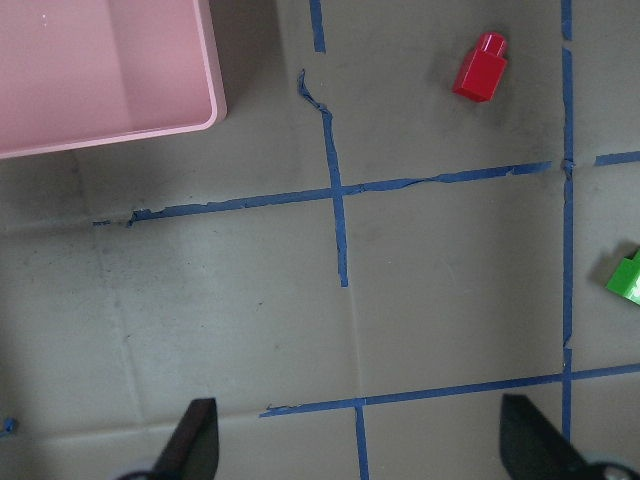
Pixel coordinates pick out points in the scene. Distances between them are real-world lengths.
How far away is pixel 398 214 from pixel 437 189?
4.7cm

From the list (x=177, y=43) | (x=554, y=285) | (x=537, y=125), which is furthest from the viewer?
(x=554, y=285)

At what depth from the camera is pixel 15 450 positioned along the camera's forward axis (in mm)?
529

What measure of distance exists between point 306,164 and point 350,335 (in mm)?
191

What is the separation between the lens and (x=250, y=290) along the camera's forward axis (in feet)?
1.62

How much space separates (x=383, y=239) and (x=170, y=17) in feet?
0.97

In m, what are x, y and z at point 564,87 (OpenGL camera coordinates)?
(0.239, 0.150, -0.457)

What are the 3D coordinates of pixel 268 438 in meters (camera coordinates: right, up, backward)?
(-0.062, -0.228, -0.534)

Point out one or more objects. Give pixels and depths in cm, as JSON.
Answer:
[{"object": "red block", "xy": [480, 68], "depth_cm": 42.3}]

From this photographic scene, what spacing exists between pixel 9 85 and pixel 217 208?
8.90 inches

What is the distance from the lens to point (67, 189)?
18.33 inches

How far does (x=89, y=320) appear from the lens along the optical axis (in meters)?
0.50

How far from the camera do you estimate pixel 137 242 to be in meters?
0.48

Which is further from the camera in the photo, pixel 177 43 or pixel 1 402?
pixel 1 402

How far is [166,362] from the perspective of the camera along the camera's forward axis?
0.51 meters

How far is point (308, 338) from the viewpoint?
508 millimetres

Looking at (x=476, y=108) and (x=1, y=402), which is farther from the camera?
(x=1, y=402)

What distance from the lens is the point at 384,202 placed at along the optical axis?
1.566 ft
